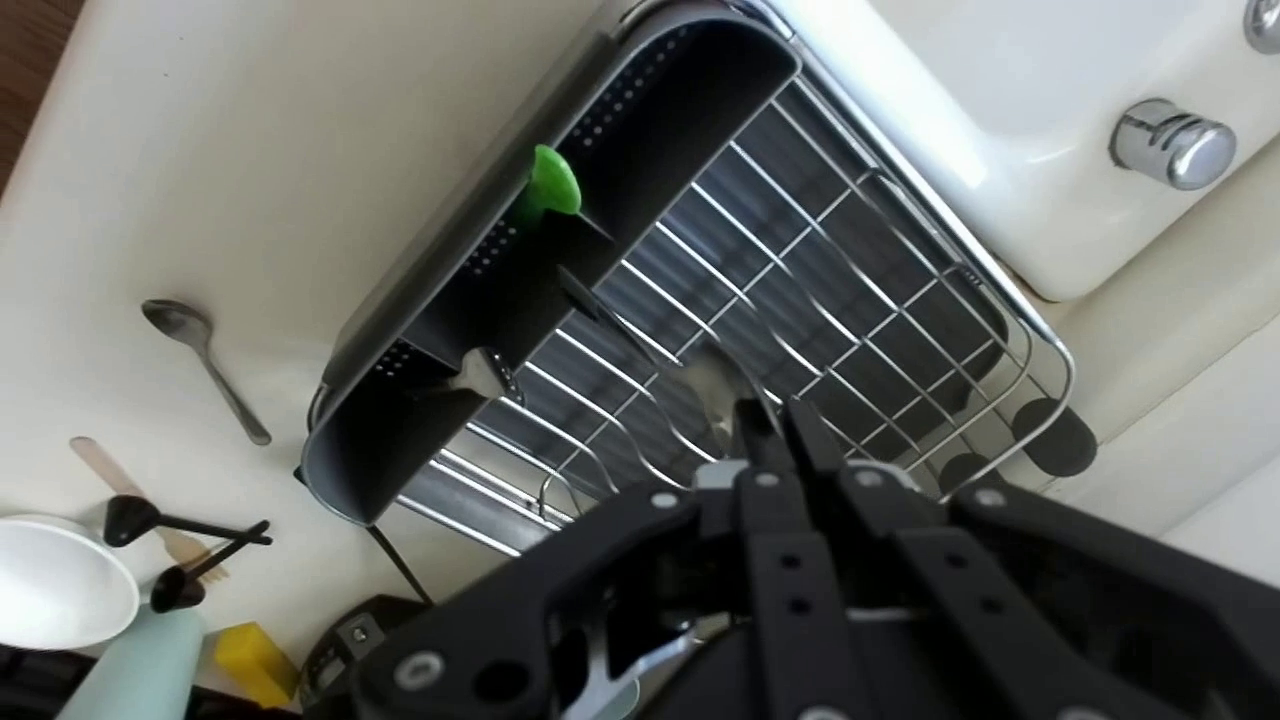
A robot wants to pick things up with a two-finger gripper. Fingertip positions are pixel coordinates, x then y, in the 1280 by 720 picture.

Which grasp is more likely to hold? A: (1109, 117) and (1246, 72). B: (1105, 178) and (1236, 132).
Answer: B

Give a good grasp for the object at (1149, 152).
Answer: [[1136, 191], [1206, 96]]

